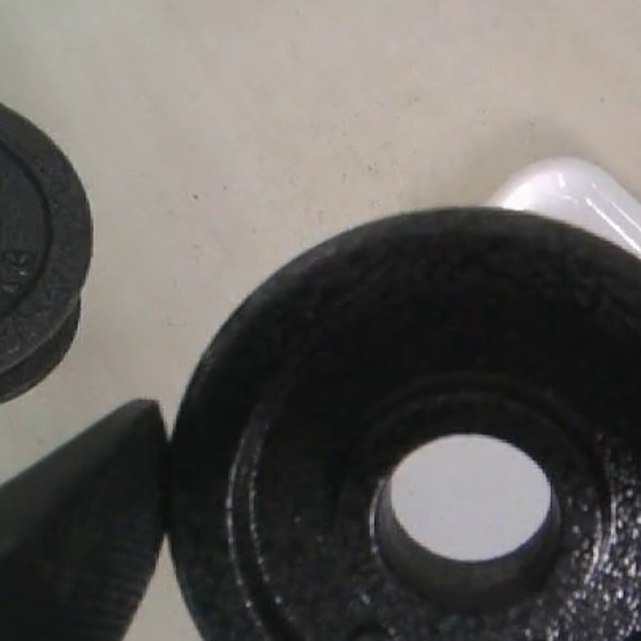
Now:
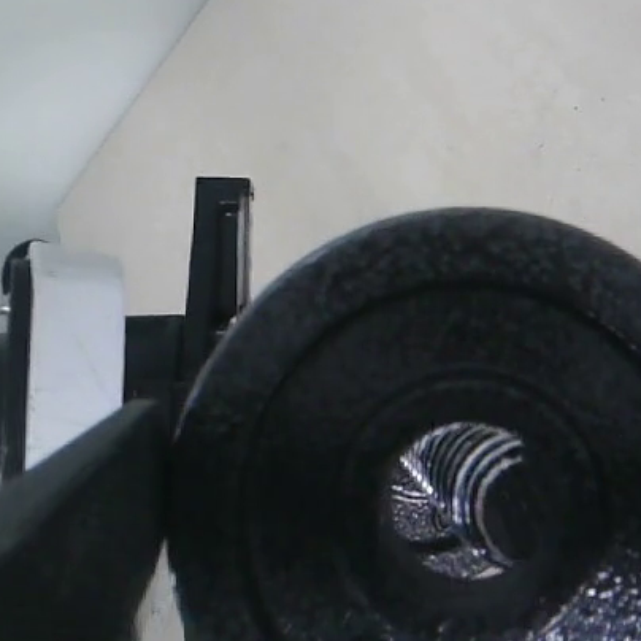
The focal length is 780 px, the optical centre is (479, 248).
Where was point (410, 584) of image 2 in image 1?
moved
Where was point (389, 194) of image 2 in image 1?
[104, 29]
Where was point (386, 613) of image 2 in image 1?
moved
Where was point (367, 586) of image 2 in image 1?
moved
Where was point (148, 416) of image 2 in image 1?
on the gripper
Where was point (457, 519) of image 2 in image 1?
out of view
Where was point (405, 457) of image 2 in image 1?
moved
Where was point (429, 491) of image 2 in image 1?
out of view
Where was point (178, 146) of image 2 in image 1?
out of view
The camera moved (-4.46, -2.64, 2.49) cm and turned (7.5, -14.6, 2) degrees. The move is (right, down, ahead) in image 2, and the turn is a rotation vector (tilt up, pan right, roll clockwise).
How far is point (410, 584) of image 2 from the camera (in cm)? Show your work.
In image 1: it moved, so can't triangulate
Depth: about 11.4 cm
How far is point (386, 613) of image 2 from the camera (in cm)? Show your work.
In image 1: it moved, so can't triangulate
Depth: about 11.3 cm
